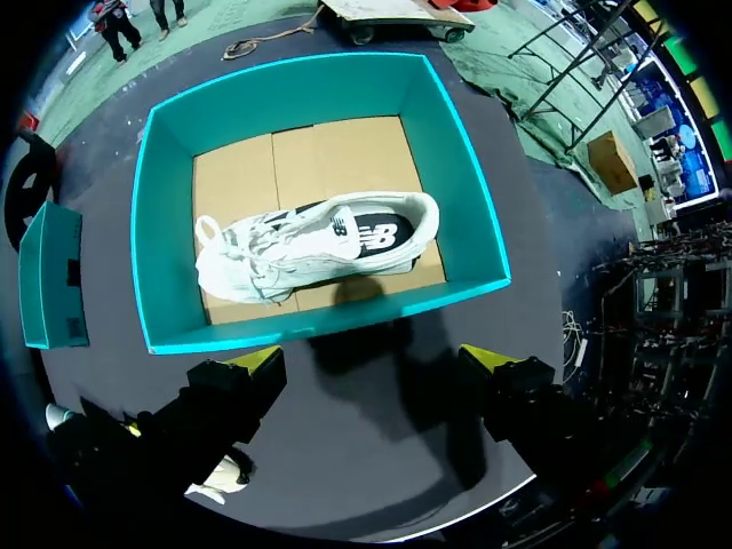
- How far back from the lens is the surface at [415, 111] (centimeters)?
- Close to 29.6 cm.
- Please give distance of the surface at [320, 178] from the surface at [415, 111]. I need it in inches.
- Around 6.7 in.
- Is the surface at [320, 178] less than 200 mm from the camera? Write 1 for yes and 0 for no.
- 0
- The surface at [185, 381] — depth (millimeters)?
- 269 mm.
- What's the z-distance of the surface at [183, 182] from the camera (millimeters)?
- Looks like 266 mm.
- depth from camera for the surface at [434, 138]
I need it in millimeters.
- I'd estimate 276 mm.
